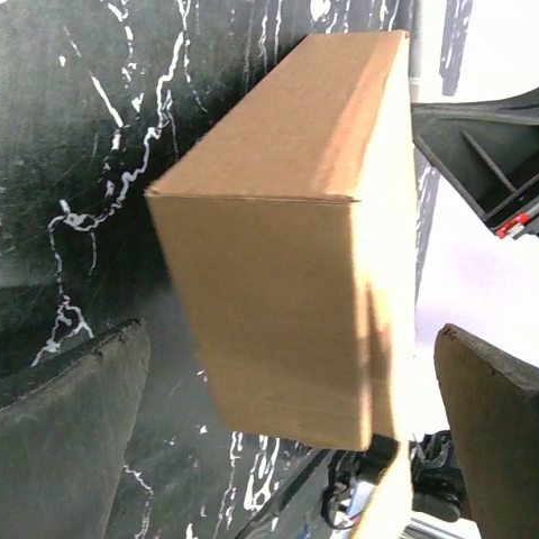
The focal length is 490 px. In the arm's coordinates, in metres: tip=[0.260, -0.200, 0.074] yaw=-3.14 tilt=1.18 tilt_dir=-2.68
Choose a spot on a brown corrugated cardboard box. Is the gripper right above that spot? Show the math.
Brown corrugated cardboard box: pixel (284, 201)
Spot straight below the gripper: (290, 331)
Error right in the image ~ -0.020 m
Error up in the image ~ 0.048 m
Image right, in the arm's axes = (cos(yaw), sin(yaw)) = (cos(-3.14), sin(-3.14)) = (-1.000, -0.002)
Image up, in the arm's axes = (-sin(yaw), cos(yaw)) = (0.002, -1.000)
Move = error right * image right + error up * image up = -0.020 * (-1.000, -0.002) + 0.048 * (0.002, -1.000) = (0.020, -0.048) m
New position = tip + move = (0.260, -0.200) + (0.020, -0.048) = (0.280, -0.248) m
Distance to move = sqrt(0.020**2 + (-0.048)**2) = 0.052 m
Lined up (within 0.02 m)? 0.052 >= 0.02, so no
